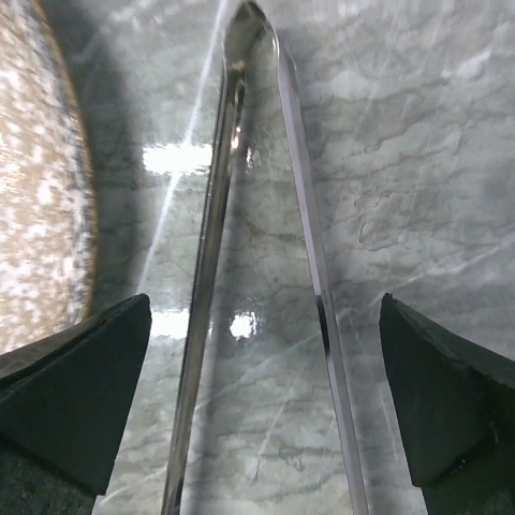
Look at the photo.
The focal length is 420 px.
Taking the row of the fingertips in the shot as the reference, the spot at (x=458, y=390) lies below it.
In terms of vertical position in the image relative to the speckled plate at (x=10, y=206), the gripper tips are further down.
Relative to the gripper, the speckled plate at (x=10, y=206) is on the left.
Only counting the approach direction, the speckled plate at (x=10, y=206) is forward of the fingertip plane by 4.3cm.
